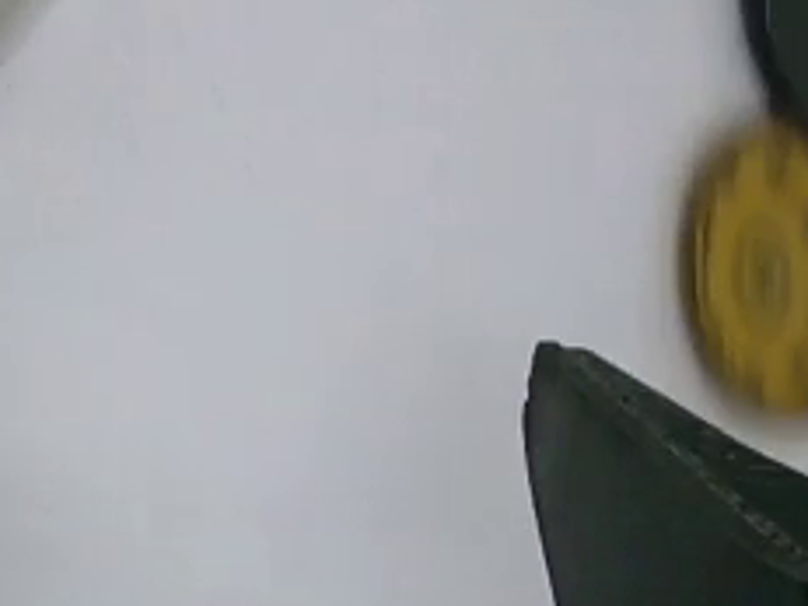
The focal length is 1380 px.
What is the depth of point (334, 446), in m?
0.495
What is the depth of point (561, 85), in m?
0.589
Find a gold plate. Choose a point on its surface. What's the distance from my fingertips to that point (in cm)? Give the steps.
Where the fingertips would meet: at (146, 363), depth ≈ 14.9 cm
Gold plate: at (774, 229), depth ≈ 67.8 cm
Ahead = object depth − fingertip depth = 67.8 − 14.9 = 52.9 cm
Right of the fingertips ≈ 28.9 cm
Down from the fingertips ≈ -0.7 cm
Total distance = √(ahead² + right² + down²) = √(52.9² + 28.9² + (-0.7)²) = 60.3 cm
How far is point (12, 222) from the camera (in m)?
0.420
